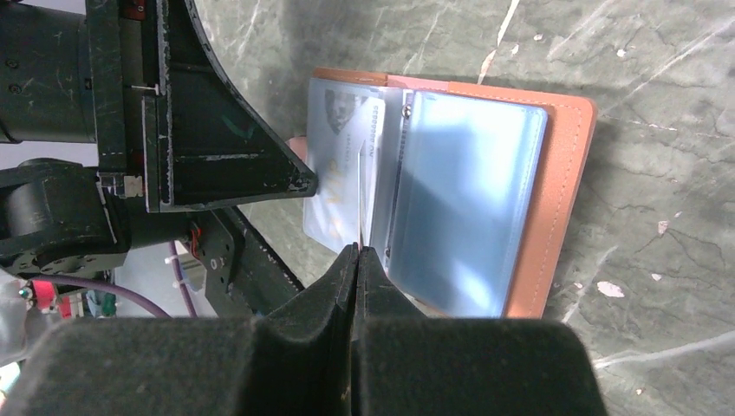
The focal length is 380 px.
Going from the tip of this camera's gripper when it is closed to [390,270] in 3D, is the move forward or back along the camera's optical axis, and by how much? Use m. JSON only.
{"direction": "forward", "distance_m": 0.048}

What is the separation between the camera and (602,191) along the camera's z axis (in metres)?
0.133

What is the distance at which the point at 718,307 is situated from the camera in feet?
0.382

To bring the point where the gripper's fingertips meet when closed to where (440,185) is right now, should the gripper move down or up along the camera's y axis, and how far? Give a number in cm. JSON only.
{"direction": "up", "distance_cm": 2.8}

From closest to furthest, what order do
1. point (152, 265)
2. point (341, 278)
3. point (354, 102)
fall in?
point (341, 278) < point (354, 102) < point (152, 265)

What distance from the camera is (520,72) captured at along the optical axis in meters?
0.146

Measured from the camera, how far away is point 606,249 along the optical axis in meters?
0.135

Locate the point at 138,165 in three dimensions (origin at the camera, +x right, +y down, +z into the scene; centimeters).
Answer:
(-10.2, -1.7, 16.2)

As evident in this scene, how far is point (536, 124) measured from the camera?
0.430 feet

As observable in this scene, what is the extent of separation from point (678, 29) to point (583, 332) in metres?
0.108

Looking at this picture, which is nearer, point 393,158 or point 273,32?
point 393,158

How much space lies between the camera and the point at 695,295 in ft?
0.393

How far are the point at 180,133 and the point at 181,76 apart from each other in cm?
2.5

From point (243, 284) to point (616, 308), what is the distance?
0.952ft

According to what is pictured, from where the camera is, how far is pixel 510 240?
0.149 m

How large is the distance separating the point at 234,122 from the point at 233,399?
6.70 inches

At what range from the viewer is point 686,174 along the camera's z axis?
11.6 cm

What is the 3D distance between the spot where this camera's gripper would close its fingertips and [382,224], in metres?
0.047

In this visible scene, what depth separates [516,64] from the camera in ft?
0.481

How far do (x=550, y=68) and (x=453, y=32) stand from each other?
0.151 ft

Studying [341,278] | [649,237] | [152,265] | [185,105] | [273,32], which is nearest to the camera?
[341,278]

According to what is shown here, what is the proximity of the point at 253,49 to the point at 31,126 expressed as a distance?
0.153 m

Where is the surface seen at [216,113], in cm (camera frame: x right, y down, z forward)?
(-7.3, -4.3, 17.4)

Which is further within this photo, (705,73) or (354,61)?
(354,61)

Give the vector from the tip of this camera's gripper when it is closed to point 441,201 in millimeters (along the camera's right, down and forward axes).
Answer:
(36, -21, 19)

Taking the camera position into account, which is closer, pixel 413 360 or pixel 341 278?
pixel 413 360

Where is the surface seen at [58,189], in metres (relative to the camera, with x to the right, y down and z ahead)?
(-0.240, -0.013, 0.282)
